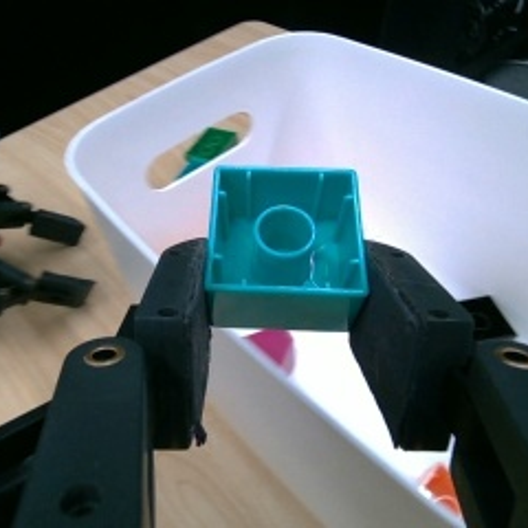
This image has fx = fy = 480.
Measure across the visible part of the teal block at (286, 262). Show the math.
Real size ≈ 3.6 cm
Opposite edges: (285, 326), (288, 168)
Size in the image = sqrt((288 - 285)^2 + (326 - 168)^2) = 158 px
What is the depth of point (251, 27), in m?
0.653
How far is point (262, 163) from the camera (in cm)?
34.5
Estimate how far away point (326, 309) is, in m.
0.097
